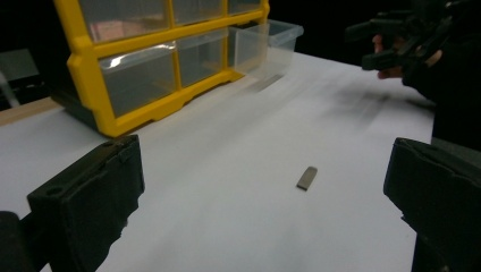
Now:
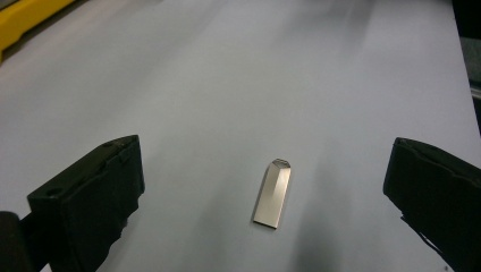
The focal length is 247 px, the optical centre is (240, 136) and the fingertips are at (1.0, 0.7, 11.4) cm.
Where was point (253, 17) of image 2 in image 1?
[309, 105]
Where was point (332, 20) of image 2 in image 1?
[355, 110]
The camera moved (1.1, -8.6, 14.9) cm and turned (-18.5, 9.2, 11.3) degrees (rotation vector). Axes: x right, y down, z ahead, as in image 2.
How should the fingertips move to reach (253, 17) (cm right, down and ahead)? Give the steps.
Match in image 1: (309, 105)
Lens distortion: small, but the point shifts too little to triangulate reliably
Estimated depth: about 23.7 cm
Right of the camera = (x - centre x) * depth / focal length = (253 - 240) * 23.7 / 247 = 1.2 cm
Down from the camera = (y - centre y) * depth / focal length = (17 - 136) * 23.7 / 247 = -11.4 cm
From the fingertips = (right, down, depth) - fingertips = (1.2, -11.4, 23.7) - (1.0, 0.7, 11.4) = (0.2, -12.1, 12.3) cm
Between the fingers? no
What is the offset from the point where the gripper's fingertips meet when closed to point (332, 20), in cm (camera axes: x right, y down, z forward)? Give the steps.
Match in image 1: (355, 110)
Lens distortion: small
Corrected for the turn = (355, 110) rotated by (18.5, -9.2, -11.3) degrees = (303, 8)
Parallax in x = 303 - 332 = -29 px
Pixels from centre = 303 - 240 = 63 px
Depth = (focal length * move right - pixels from centre * move ahead) / parallax = (247 * 1.1 - 63 * 14.9) / (-29) = (271.7 - 938.7) / (-29) = -667 / (-29) = 23.0 cm
Right of the camera: about 8.7 cm
Down from the camera: about -10.9 cm
From the fingertips = (right, down, depth) - fingertips = (8.7, -10.9, 23.0) - (1.0, 0.7, 11.4) = (7.7, -11.6, 11.6) cm
Between the fingers? no
